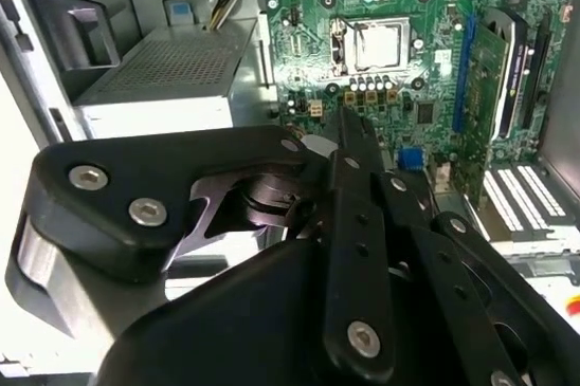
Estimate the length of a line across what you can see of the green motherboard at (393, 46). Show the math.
Physical size ≈ 24.7 cm
Endpoints: (270, 32), (557, 66)
Apparent size = √((557 − 270)² + (66 − 32)²) = 289 px
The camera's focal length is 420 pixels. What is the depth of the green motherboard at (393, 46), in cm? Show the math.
Depth = focal length × physical size ÷ apparent size = 420 × 24.7 ÷ 289 = 35.9 cm
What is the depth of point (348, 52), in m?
0.347
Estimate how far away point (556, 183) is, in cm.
38.2
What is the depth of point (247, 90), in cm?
28.3
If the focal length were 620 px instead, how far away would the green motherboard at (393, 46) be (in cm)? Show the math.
Depth = focal length × physical size ÷ apparent size = 620 × 24.7 ÷ 289 = 53.0 cm
